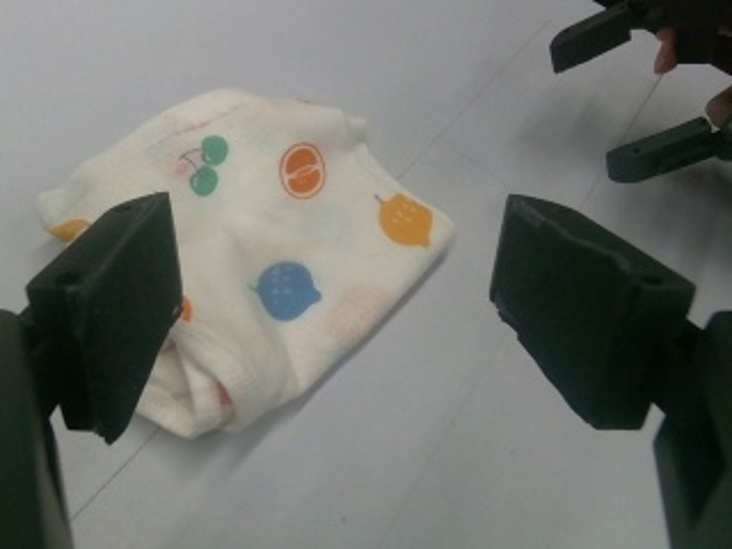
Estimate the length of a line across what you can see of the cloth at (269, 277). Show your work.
Physical size ≈ 13.7 cm
Opposite edges: (163, 112), (329, 370)
Size in pixels = √((329 − 163)² + (370 − 112)²) = 307 px
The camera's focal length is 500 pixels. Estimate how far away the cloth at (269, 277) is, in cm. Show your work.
Distance from the camera = focal length × physical size / size in pixels = 500 × 13.7 / 307 = 22.3 cm
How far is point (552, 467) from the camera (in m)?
0.21
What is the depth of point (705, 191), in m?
0.32
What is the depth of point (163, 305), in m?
0.10
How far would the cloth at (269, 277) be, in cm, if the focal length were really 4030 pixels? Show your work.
Distance from the camera = focal length × physical size / size in pixels = 4030 × 13.7 / 307 = 179.8 cm
